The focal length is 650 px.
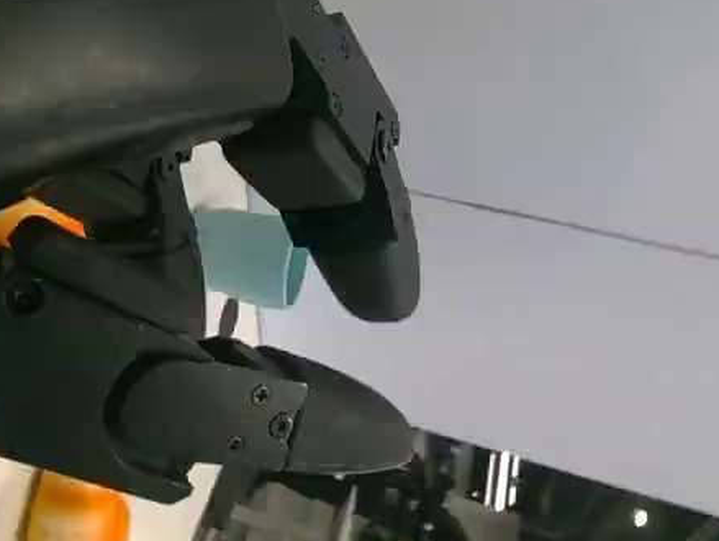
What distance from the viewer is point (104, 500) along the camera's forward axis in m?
0.396

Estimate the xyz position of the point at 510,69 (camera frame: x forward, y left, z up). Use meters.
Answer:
(0.507, -0.115, 0.155)

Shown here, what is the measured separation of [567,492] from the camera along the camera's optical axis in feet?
12.777

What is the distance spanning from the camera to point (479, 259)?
63.8 centimetres

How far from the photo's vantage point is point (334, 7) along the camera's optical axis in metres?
0.509

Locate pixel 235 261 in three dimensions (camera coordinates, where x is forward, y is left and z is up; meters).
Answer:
(0.529, 0.104, 0.008)

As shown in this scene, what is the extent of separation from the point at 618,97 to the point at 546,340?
273mm

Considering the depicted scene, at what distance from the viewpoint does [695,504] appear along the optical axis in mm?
794

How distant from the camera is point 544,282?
63.5 centimetres

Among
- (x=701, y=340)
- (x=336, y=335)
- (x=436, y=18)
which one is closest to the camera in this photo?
(x=436, y=18)

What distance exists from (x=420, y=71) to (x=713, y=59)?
206mm

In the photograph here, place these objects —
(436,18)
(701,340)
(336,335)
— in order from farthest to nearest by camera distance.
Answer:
(336,335)
(701,340)
(436,18)

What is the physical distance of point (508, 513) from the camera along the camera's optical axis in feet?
13.017

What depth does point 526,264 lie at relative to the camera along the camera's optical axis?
2.059 feet

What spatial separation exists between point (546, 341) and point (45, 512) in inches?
19.57

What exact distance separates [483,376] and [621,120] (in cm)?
33.8

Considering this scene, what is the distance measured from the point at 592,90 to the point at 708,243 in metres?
0.174

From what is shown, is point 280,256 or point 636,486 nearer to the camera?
point 280,256

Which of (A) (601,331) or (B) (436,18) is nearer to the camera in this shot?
(B) (436,18)

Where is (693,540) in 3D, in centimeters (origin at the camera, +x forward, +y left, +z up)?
(362.7, -179.5, -146.2)

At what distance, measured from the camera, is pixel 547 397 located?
2.428 ft

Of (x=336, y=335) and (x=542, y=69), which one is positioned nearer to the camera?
(x=542, y=69)

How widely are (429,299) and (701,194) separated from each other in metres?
0.267
